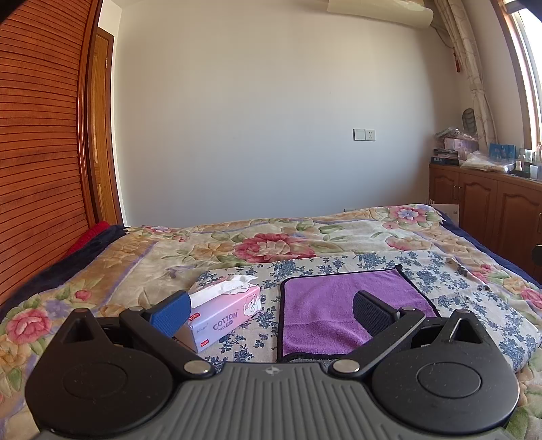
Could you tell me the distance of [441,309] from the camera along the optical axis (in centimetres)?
38.9

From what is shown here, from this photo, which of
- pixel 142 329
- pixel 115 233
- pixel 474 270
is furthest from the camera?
pixel 115 233

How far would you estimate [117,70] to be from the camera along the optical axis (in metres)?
1.461

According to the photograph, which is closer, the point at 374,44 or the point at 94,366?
the point at 94,366

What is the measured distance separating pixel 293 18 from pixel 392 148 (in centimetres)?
128.3

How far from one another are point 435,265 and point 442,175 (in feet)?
4.676

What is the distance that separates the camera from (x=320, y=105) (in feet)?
5.309

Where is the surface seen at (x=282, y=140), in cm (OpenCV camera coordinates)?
(6.6, -66.4, 170.3)

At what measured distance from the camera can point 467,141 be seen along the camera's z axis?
1.340m

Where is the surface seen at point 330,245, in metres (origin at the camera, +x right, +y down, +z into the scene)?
(0.191, 0.038, 0.837)

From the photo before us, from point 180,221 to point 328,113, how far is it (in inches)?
54.40

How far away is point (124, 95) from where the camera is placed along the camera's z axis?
5.056 ft

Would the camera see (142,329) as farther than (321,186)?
No

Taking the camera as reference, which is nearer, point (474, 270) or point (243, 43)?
point (474, 270)

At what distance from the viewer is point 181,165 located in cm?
174.7

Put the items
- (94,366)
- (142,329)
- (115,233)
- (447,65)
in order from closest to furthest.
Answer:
1. (94,366)
2. (142,329)
3. (115,233)
4. (447,65)

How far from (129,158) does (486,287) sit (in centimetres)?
220.6

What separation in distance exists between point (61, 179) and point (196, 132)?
118.2 centimetres

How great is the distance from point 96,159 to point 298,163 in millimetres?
1506

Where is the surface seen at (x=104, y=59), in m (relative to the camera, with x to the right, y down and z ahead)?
(-1.352, -1.403, 1.298)

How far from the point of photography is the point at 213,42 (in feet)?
4.735

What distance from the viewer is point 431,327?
81 millimetres

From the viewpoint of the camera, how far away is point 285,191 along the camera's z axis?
181.6 cm
